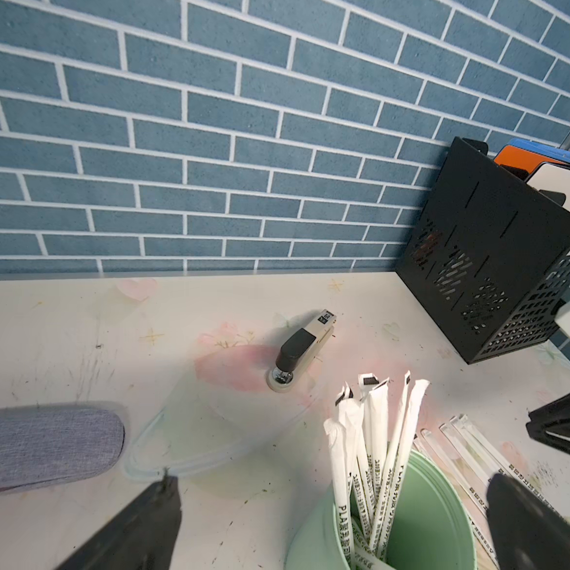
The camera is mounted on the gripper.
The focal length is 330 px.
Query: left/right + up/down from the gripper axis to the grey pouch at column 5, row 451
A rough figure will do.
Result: Shift 11 in left and 6 in down.
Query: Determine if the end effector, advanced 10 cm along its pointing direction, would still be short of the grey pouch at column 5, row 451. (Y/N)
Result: Y
